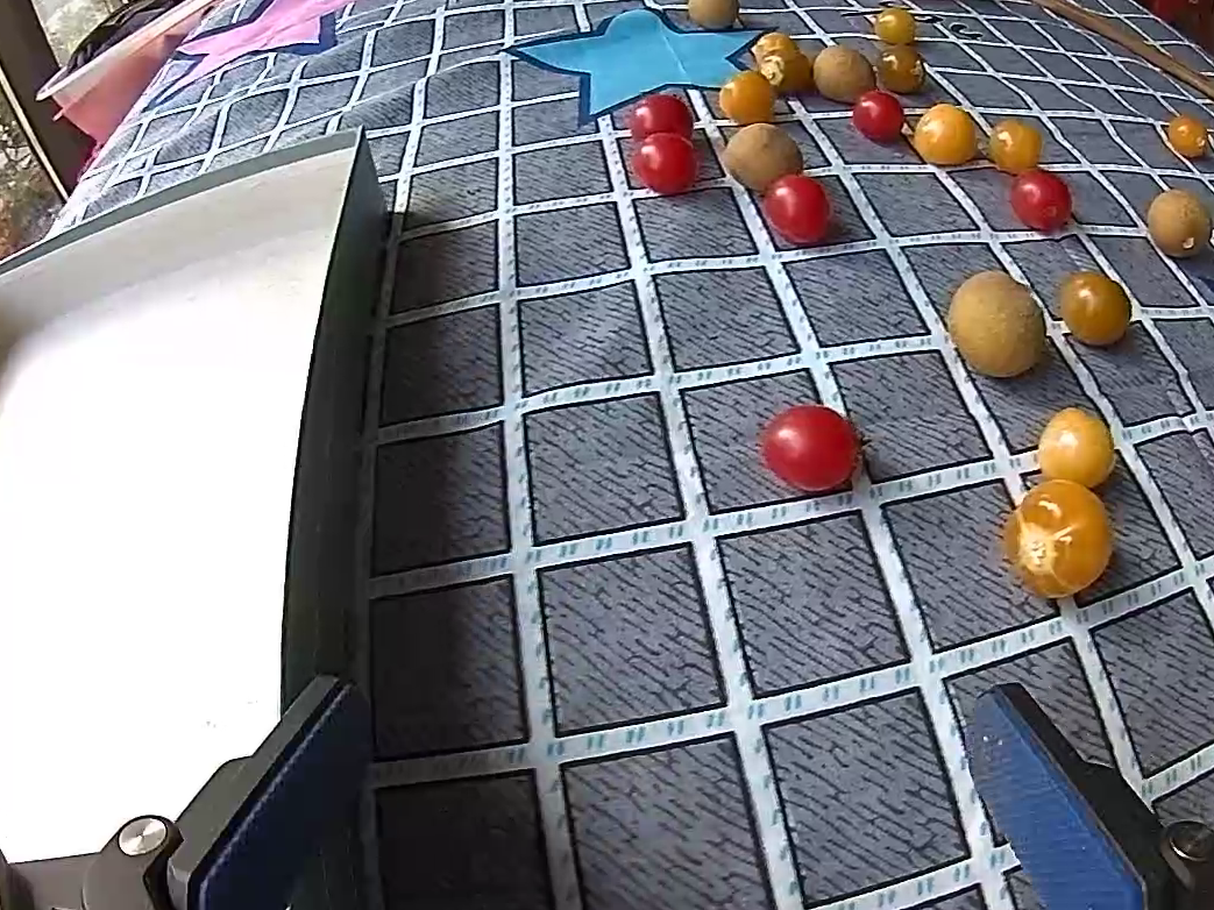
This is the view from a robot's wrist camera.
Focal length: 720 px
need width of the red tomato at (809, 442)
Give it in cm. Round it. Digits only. 2
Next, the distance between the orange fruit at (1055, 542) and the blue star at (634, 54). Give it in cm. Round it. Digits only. 28
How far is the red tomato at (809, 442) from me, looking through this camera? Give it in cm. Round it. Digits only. 15
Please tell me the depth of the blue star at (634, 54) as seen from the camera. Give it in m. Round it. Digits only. 0.30
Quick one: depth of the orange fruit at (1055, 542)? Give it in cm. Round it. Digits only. 13
